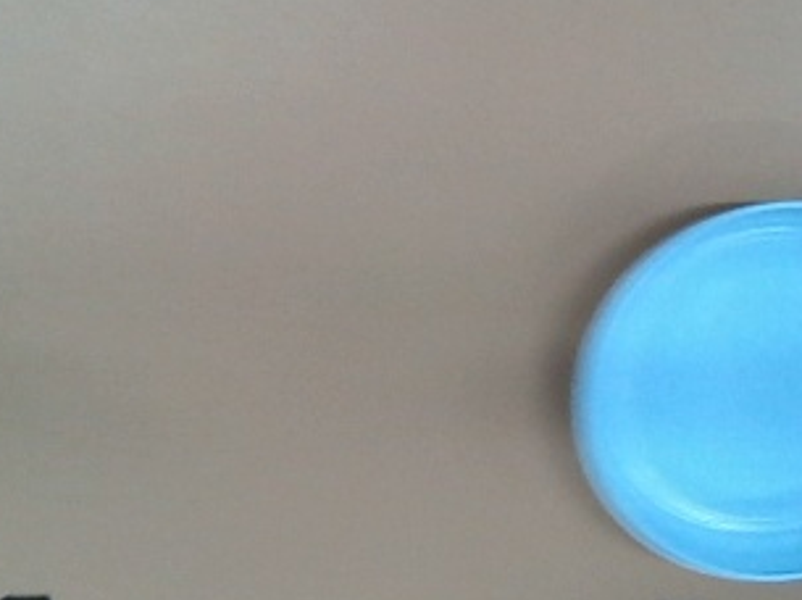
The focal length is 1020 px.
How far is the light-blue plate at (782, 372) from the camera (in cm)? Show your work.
Physical size ≈ 19.3 cm
Edge pixels: (783, 203), (783, 577)
Size in pixels = 577 − 203 = 374 px
Distance from the camera = focal length × physical size / size in pixels = 1020 × 19.3 / 374 = 52.6 cm
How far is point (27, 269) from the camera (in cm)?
51.5
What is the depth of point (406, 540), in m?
0.543
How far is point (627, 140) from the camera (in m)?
0.493
